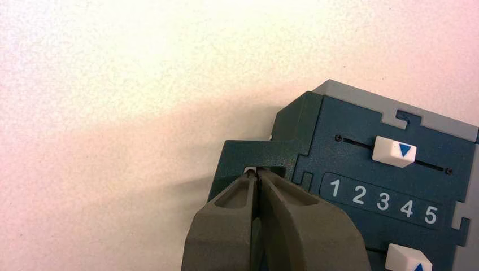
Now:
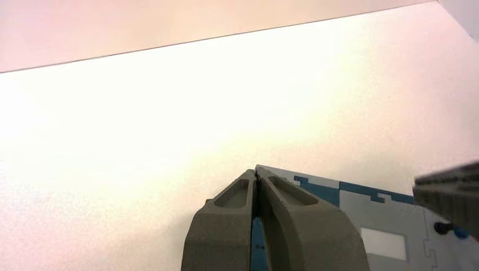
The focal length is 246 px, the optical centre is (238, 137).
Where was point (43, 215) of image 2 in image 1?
out of view
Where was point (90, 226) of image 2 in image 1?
[28, 140]
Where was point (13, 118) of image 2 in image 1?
out of view
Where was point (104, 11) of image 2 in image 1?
out of view
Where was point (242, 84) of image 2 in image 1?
out of view
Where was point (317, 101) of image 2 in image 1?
out of view
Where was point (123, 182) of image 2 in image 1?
[78, 76]
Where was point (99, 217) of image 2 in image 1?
[41, 129]
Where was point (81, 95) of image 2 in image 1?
out of view
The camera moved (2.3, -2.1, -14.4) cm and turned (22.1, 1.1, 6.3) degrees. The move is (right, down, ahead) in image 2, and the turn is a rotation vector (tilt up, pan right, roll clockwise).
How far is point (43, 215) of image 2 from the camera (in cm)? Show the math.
In image 1: out of view, so can't triangulate
Depth by eye ~ 32.9 cm
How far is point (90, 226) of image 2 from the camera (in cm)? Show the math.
In image 1: (28, 140)
Lens distortion: small
Without the rotation = (28, 140) rotated by (-22.1, -1.1, -6.3) degrees = (4, 269)
Parallax in x = 4 - 90 = -86 px
Pixels from centre = 4 - 238 = -234 px
Depth = (focal length * move right - pixels from centre * move ahead) / parallax = (246 * 2.3 - (-234) * (-14.4)) / (-86) = (565.8 - 3369.6) / (-86) = -2803.8 / (-86) = 32.6 cm
